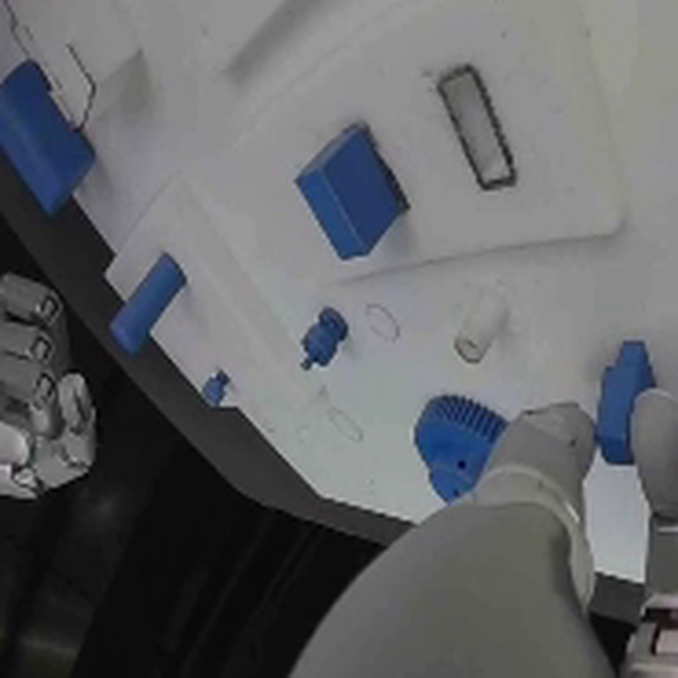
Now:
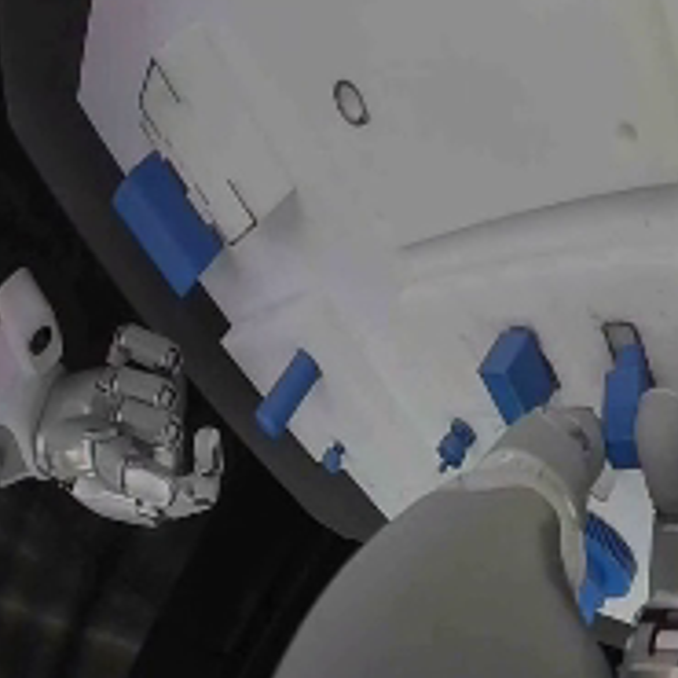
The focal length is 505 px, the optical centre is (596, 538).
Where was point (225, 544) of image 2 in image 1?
[162, 528]
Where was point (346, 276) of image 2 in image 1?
[196, 146]
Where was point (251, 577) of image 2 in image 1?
[190, 566]
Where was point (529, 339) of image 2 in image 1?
[361, 138]
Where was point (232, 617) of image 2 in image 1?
[173, 609]
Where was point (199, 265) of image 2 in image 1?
[70, 179]
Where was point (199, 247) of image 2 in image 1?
[66, 155]
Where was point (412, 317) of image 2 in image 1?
[251, 164]
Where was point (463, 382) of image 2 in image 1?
[315, 243]
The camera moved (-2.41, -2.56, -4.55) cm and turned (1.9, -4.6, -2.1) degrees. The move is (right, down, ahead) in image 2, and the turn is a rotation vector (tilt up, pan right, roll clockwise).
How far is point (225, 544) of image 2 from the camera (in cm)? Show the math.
Same point in image 1: (162, 528)
Lens distortion: too large to triangulate
Depth by eye ≈ 103.9 cm
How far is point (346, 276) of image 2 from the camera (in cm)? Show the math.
Same point in image 1: (196, 146)
Lens distortion: too large to triangulate
Depth by eye ≈ 18.4 cm
